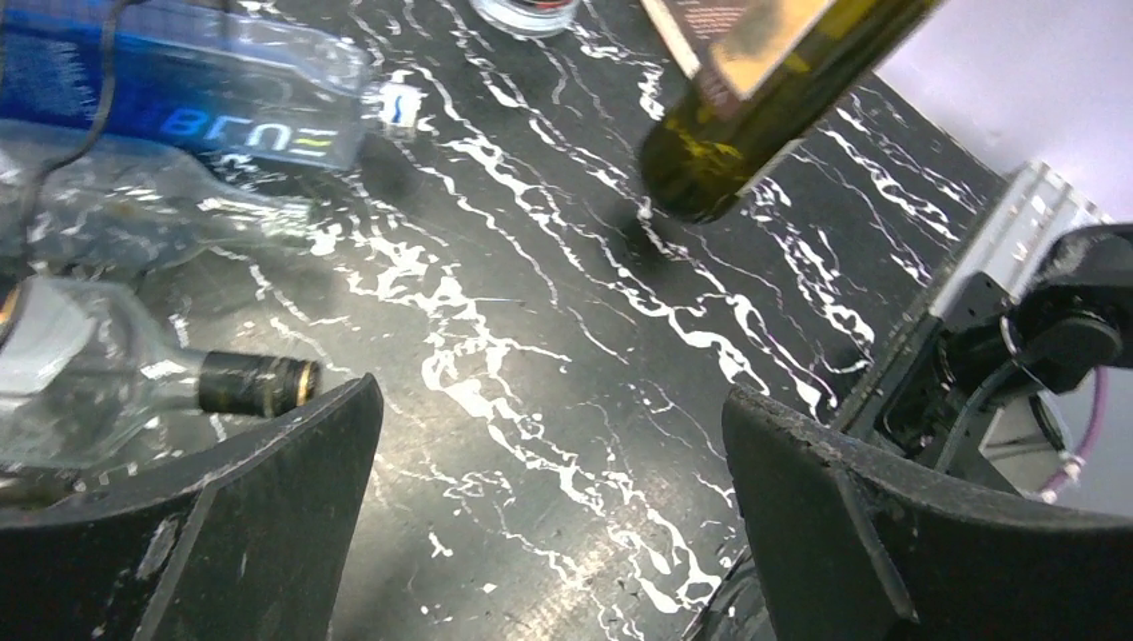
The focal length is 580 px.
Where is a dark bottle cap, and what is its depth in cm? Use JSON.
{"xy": [253, 386], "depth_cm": 25.4}
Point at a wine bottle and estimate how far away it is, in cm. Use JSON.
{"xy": [139, 210], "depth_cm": 28.3}
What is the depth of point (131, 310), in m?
0.26
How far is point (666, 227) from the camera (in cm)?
43.2
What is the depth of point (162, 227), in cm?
29.8
